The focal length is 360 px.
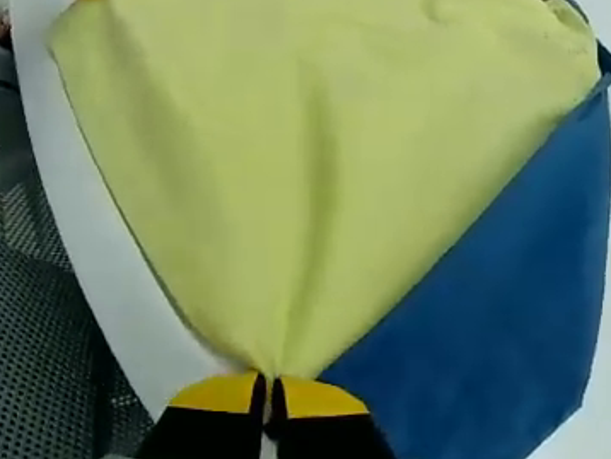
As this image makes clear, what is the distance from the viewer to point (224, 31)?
7.46 inches

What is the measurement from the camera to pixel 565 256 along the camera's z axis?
0.125m

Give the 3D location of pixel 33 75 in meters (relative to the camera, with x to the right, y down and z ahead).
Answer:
(-0.190, -0.109, 0.184)

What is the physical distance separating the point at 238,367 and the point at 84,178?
11.8 centimetres

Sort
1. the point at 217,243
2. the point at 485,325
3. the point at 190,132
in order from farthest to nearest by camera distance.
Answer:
the point at 190,132 > the point at 217,243 > the point at 485,325

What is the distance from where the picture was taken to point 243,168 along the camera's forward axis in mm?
158

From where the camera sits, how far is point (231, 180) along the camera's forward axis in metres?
0.155

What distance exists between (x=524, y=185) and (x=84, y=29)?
28.9cm

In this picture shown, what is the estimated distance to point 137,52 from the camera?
7.24 inches

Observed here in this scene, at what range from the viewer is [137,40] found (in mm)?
187

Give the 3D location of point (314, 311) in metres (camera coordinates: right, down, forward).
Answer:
(0.004, 0.031, 0.134)

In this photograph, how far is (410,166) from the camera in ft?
0.523

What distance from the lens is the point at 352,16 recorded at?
0.199 m

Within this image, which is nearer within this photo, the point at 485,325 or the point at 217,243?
the point at 485,325

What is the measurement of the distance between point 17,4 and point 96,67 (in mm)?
213

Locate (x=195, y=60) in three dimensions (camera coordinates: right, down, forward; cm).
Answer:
(-6.0, -9.5, 18.0)

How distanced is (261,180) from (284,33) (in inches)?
3.95

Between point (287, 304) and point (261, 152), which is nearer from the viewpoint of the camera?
point (287, 304)

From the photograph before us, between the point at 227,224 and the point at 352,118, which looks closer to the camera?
the point at 227,224

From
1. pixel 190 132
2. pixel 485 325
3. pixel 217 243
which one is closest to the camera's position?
pixel 485 325

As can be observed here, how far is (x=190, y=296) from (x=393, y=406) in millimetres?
89

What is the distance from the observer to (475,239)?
0.131 metres

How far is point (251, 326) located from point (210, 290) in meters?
0.022
